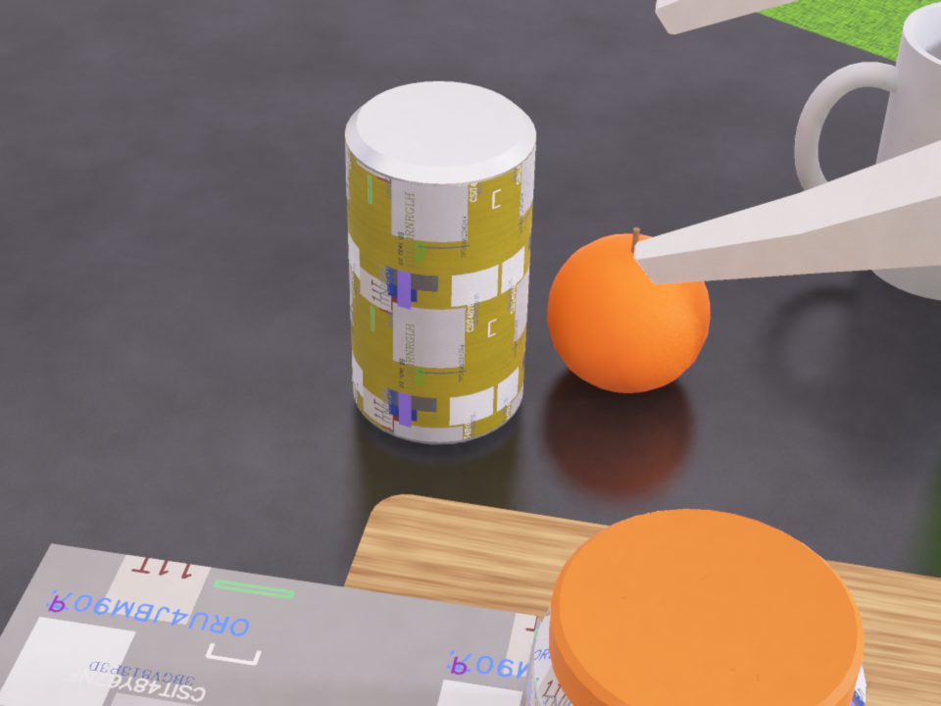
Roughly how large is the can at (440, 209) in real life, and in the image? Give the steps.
True size ≈ 13.3 cm
Edges: (440, 81), (440, 444)
Size in pixels = 444 − 81 = 363 px
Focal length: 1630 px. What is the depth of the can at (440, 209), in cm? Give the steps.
Depth = focal length × true size ÷ size in pixels = 1630 × 13.3 ÷ 363 = 59.7 cm
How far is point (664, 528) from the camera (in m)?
0.428
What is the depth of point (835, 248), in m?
0.390
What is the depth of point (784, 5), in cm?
266.5
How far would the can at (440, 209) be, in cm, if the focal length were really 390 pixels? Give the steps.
Depth = focal length × true size ÷ size in pixels = 390 × 13.3 ÷ 363 = 14.3 cm
